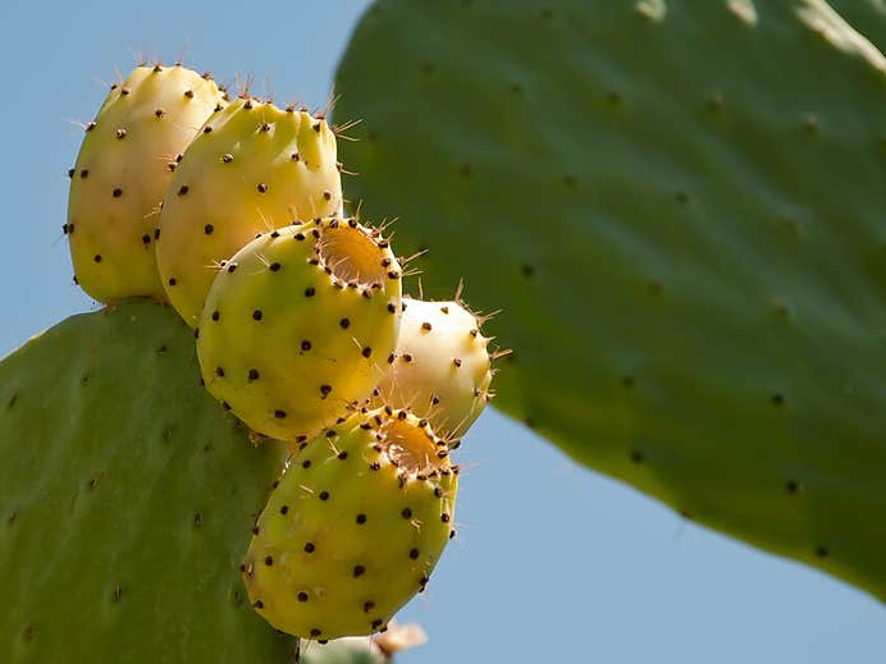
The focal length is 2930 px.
the yellow prickly pear fruit at (352,527) width, estimated: 4.8 centimeters
length estimate for the cluster of cactus fruit at (289,337): 16.3 centimeters
the yellow prickly pear fruit at (352,527) / the ripe prickly pear fruit at (132,177) distance: 15.1 centimeters
longest side of the yellow prickly pear fruit at (352,527): 6.8 centimeters
the ripe prickly pear fruit at (132,177) longest visible dimension: 7.3 centimeters
